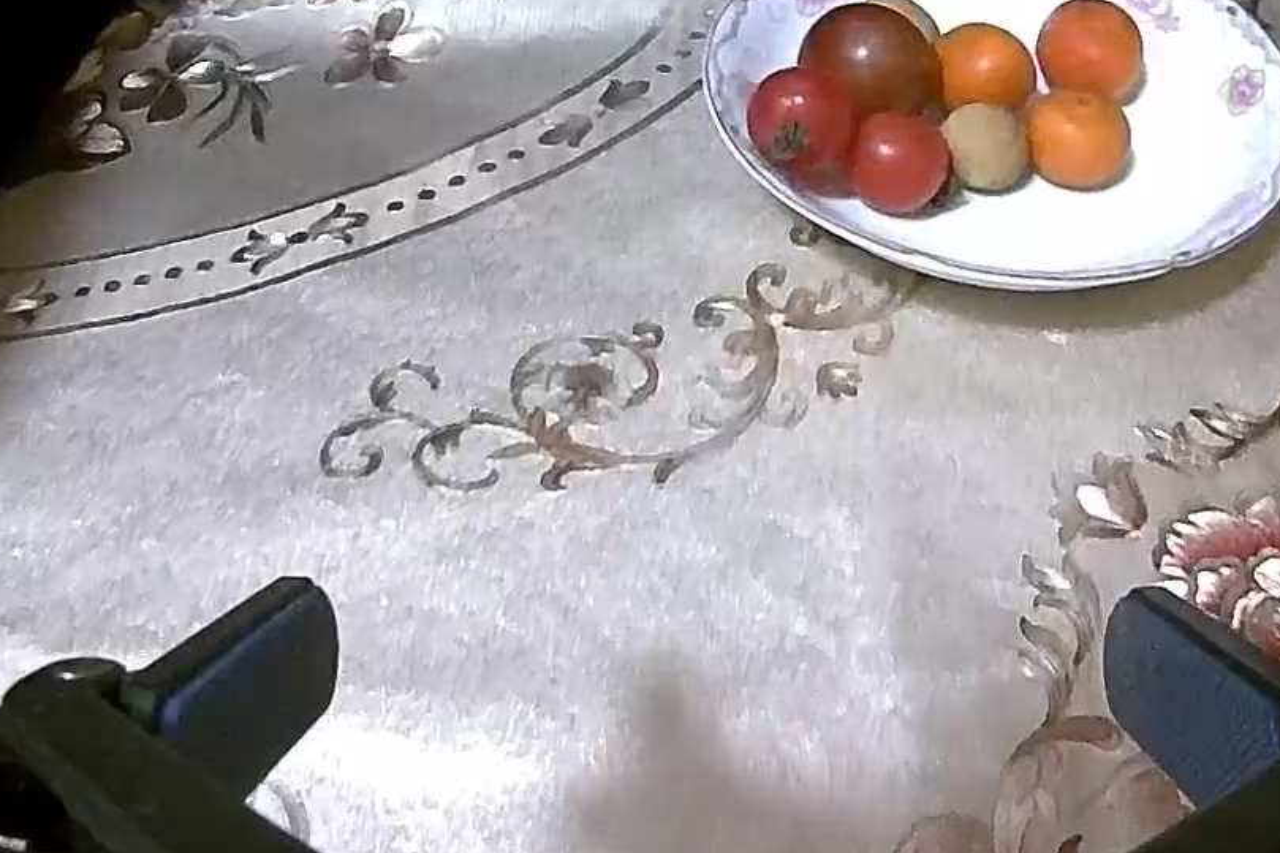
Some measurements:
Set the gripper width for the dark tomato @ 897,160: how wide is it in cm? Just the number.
2.8
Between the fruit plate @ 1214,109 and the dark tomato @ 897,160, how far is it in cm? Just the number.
11.4
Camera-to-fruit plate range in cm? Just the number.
34.3
